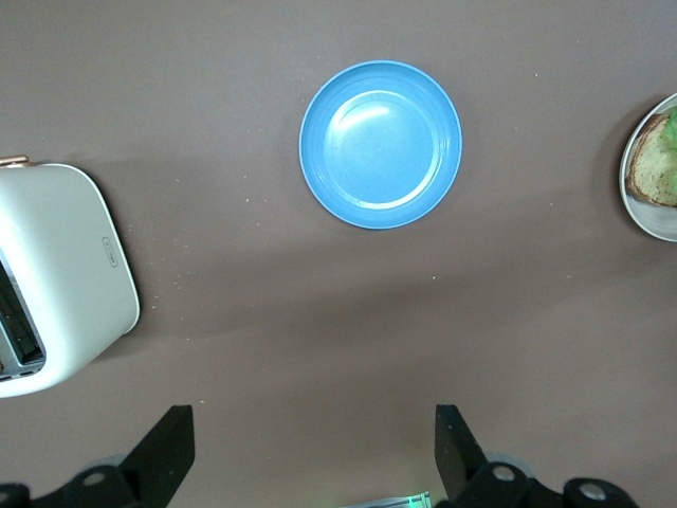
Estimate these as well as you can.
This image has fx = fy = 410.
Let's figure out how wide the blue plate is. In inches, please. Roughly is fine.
8

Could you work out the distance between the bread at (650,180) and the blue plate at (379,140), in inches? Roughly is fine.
14

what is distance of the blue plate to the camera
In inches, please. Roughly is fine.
20

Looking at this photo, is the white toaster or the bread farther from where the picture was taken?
bread

